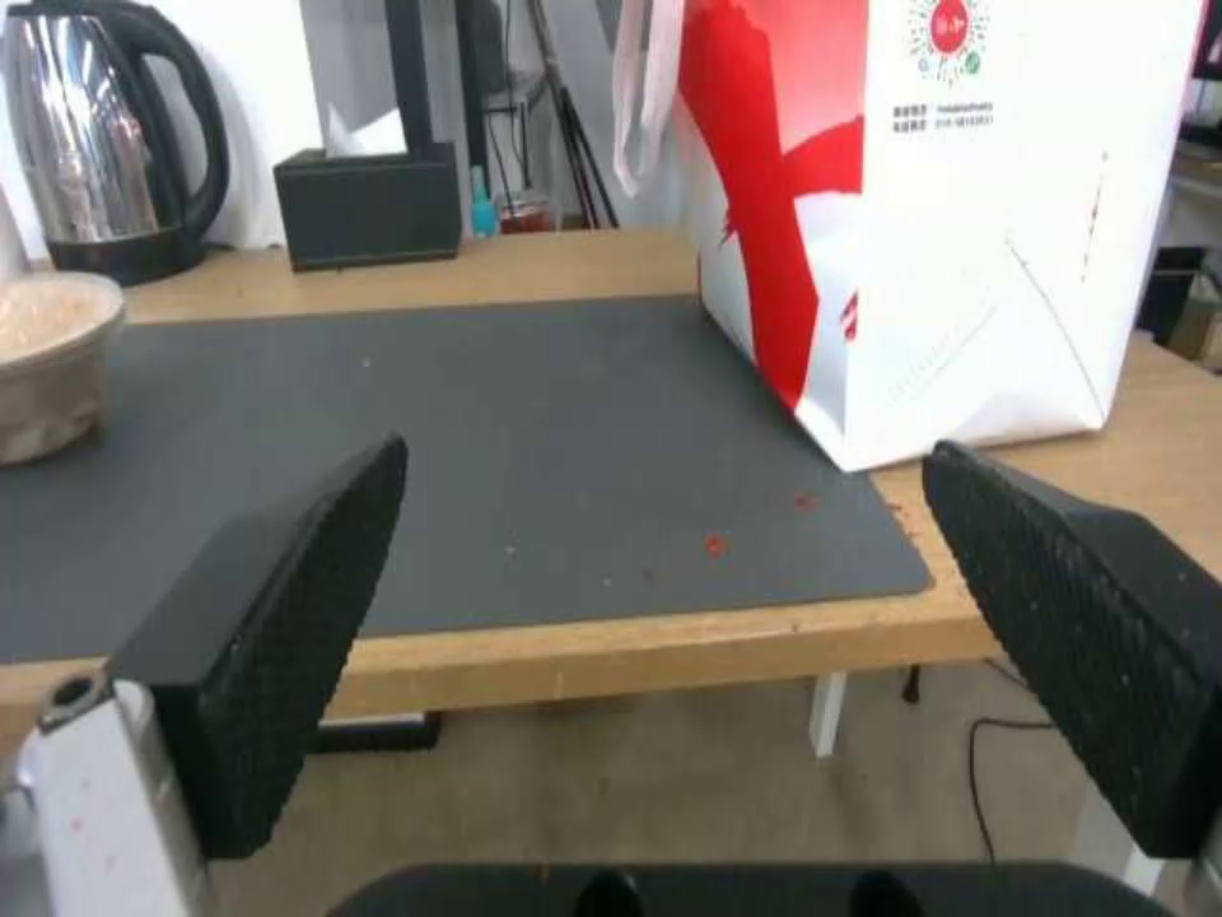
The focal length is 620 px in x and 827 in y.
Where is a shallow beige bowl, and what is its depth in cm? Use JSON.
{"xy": [43, 362], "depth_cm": 37.9}
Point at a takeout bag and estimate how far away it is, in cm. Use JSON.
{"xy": [943, 218], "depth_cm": 35.1}
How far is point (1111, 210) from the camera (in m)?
0.359
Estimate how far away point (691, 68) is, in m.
0.395
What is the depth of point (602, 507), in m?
0.372
